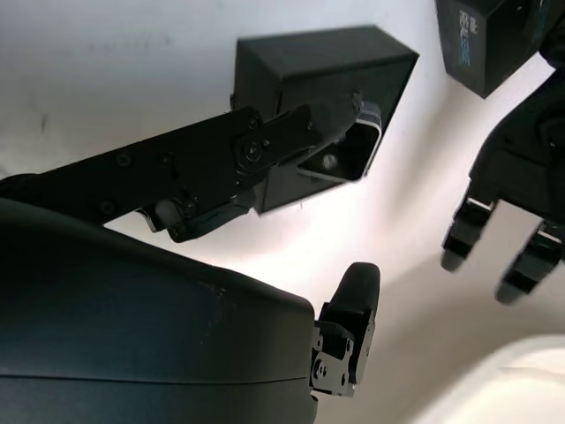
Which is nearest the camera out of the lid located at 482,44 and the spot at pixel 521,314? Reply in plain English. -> In this photo, of the lid located at 482,44 and the spot at pixel 521,314, the one closer to the camera is the lid located at 482,44.
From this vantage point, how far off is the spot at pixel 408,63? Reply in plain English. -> From the look of it, the spot at pixel 408,63 is 17 cm from the camera.
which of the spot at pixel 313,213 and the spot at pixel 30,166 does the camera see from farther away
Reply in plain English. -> Of the spot at pixel 313,213 and the spot at pixel 30,166, the one sitting further away is the spot at pixel 313,213.
